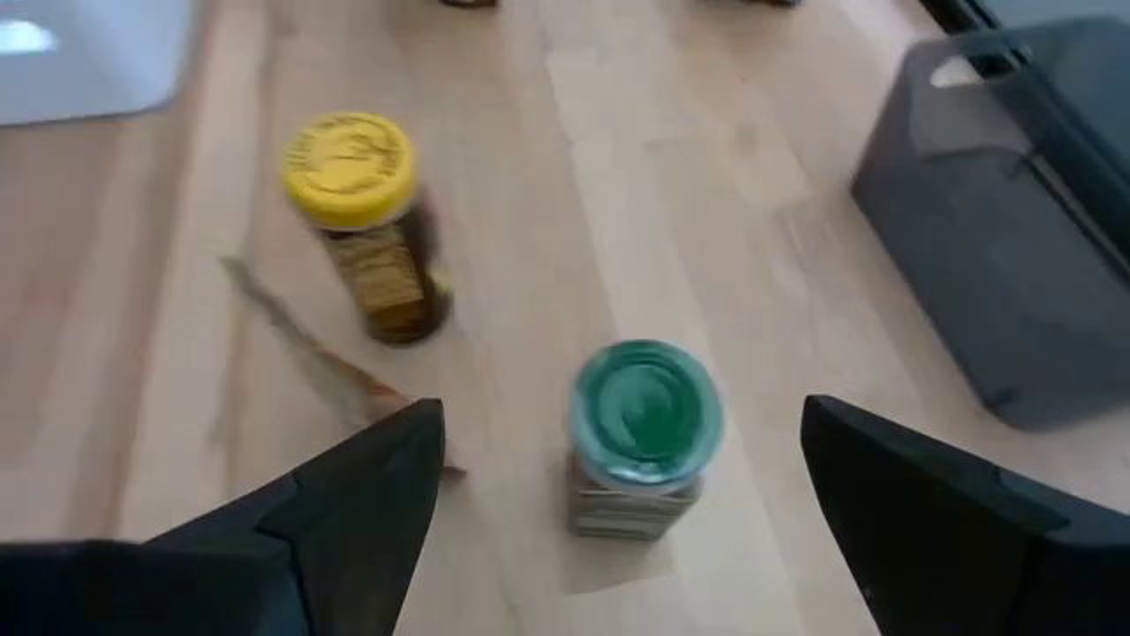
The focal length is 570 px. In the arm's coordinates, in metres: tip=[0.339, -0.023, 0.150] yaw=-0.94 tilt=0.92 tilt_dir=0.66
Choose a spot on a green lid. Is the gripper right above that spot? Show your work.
Green lid: at (645, 396)
Going straight down, the gripper lands at: (602, 560)
Error right in the picture ≈ 0.011 m
Error up in the picture ≈ 0.028 m
Picture right, in the arm's axes = (cos(yaw), sin(yaw)) = (cos(-0.94), sin(-0.94)) = (0.590, -0.808)
Picture up, in the arm's axes = (-sin(yaw), cos(yaw)) = (0.808, 0.590)
Move = error right * picture right + error up * picture up = 0.011 * (0.590, -0.808) + 0.028 * (0.808, 0.590) = (0.029, 0.008) m
Goal = tip + move = (0.339, -0.023) + (0.029, 0.008) = (0.368, -0.015) m
Distance to move = sqrt(0.029^2 + 0.008^2) = 0.030 m
Lined up (within 0.02 m)? 0.030 >= 0.02, so no
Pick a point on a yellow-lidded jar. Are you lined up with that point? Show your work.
Yellow-lidded jar: at (355, 191)
Going straight down, the gripper lands at: (602, 560)
Error right in the picture ≈ -0.087 m
Error up in the picture ≈ 0.103 m
Picture right, in the arm's axes = (cos(yaw), sin(yaw)) = (cos(-0.94), sin(-0.94)) = (0.590, -0.808)
Picture up, in the arm's axes = (-sin(yaw), cos(yaw)) = (0.808, 0.590)
Move = error right * picture right + error up * picture up = -0.087 * (0.590, -0.808) + 0.103 * (0.808, 0.590) = (0.032, 0.131) m
Goal = tip + move = (0.339, -0.023) + (0.032, 0.131) = (0.371, 0.108) m
Distance to move = sqrt(0.032^2 + 0.131^2) = 0.135 m
Lined up (within 0.02 m)? 0.135 >= 0.02, so no
